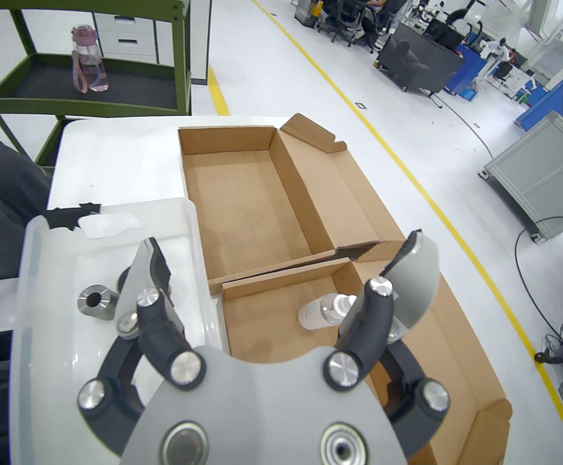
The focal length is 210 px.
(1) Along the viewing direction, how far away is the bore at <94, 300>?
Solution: Approximately 0.9 ft.
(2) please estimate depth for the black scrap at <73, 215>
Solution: About 0.8 ft from the camera.
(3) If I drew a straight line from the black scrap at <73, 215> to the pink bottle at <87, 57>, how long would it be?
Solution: Around 2.8 ft, point to point.
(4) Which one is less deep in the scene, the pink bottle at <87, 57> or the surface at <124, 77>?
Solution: The nearer one is the pink bottle at <87, 57>.
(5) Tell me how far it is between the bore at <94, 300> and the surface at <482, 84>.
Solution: 22.9 ft or so.
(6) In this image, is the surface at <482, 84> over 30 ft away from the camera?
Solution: no
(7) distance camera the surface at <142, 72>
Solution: 3.0 ft, roughly.
